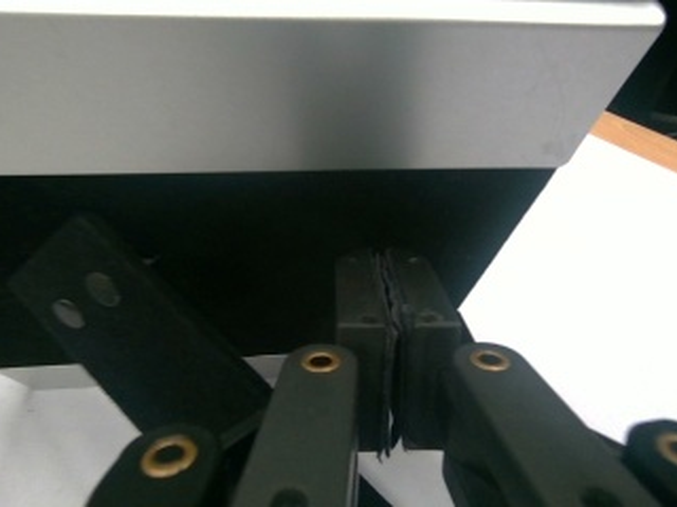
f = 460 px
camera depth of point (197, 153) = 0.092 metres
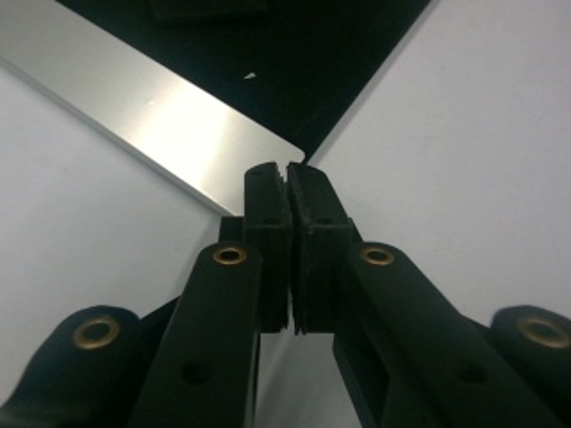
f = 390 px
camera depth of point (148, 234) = 0.105 metres
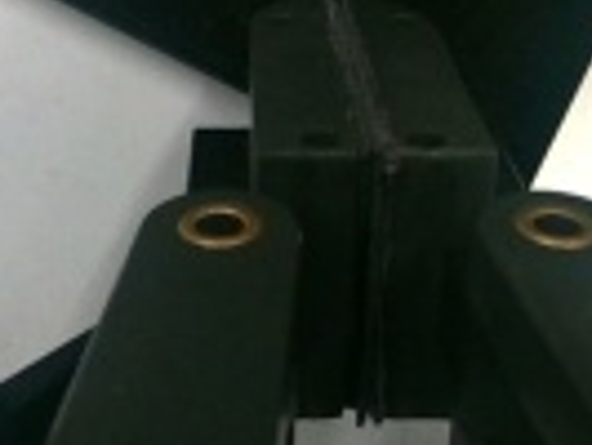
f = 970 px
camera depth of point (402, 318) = 0.082 metres
